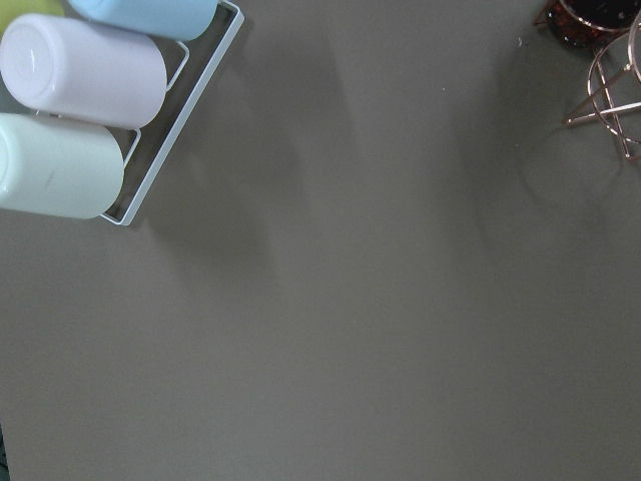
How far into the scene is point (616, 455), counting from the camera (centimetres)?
36.9 centimetres
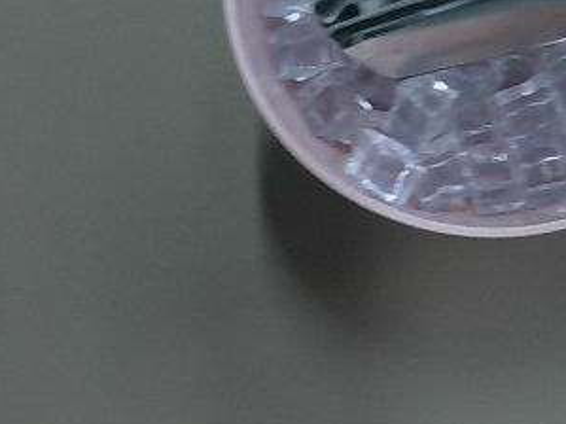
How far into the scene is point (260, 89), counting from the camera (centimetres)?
33.4 centimetres
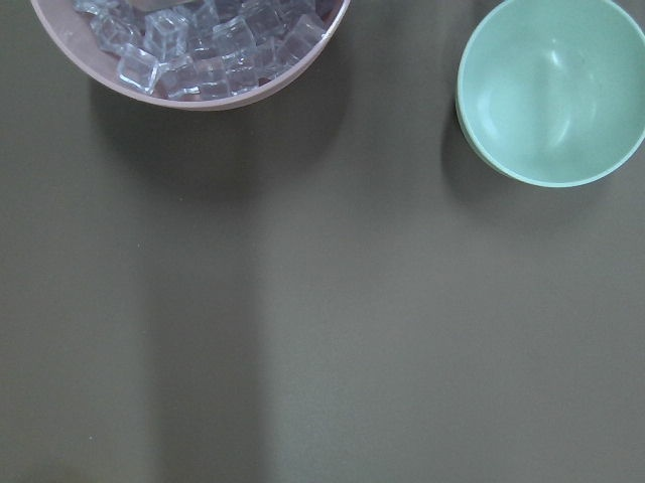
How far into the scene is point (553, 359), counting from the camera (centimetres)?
36.8 centimetres
